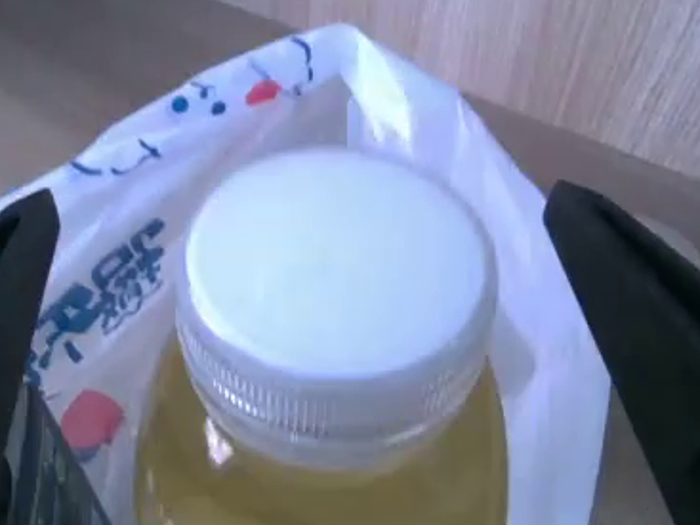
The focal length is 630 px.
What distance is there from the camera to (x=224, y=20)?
0.535 metres

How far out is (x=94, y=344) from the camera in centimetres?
22.1

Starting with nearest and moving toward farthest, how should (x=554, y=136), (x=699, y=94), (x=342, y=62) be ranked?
(x=342, y=62) < (x=699, y=94) < (x=554, y=136)

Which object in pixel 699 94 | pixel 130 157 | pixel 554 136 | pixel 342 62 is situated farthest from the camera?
pixel 554 136

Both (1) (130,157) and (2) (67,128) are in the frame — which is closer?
(1) (130,157)

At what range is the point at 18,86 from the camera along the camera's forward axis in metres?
0.443

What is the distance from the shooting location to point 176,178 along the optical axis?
205 millimetres

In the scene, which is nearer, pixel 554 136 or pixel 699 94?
pixel 699 94

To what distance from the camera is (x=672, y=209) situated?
15.82 inches

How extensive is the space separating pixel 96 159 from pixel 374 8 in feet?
1.046

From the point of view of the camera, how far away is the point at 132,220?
195 millimetres

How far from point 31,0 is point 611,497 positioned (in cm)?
60.7

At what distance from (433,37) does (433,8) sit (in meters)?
0.019

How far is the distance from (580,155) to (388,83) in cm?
22.7

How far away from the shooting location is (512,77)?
1.381 ft

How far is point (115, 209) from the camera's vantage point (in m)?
0.190

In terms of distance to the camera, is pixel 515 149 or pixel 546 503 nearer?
pixel 546 503

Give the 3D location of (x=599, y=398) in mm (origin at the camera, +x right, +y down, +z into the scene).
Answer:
(82, 45, 224)

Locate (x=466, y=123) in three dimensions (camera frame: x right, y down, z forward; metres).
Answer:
(0.041, -0.050, 0.232)

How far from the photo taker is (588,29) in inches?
14.90

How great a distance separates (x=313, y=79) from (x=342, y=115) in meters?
0.022

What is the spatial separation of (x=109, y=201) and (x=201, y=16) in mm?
416

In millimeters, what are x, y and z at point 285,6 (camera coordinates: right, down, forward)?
(-52, -209, 500)
